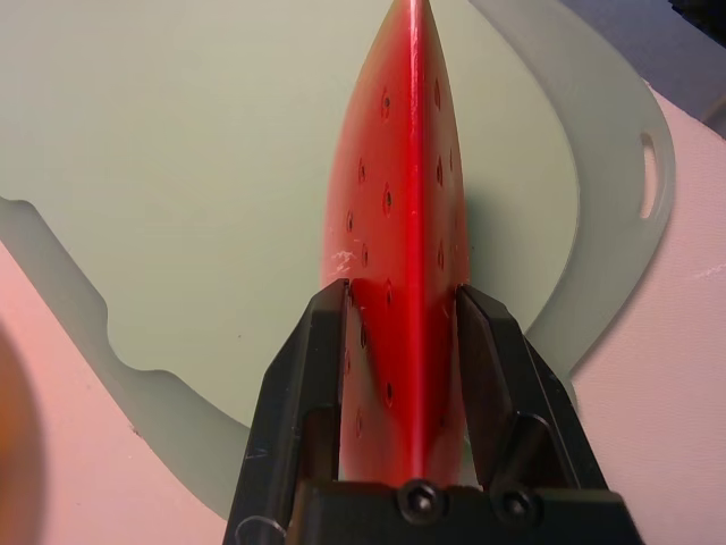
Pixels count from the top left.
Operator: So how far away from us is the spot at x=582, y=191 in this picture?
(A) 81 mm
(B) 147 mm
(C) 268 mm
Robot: (B)
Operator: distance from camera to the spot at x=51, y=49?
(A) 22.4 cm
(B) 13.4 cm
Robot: (A)
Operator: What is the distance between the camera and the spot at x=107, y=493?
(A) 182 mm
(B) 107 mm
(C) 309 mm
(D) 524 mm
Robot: (A)
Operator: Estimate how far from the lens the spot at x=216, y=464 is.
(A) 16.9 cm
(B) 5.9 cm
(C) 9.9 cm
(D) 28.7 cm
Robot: (A)
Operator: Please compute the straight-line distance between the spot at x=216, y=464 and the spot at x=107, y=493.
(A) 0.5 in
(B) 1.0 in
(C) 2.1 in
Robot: (C)
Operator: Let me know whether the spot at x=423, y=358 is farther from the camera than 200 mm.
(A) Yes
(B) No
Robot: (B)
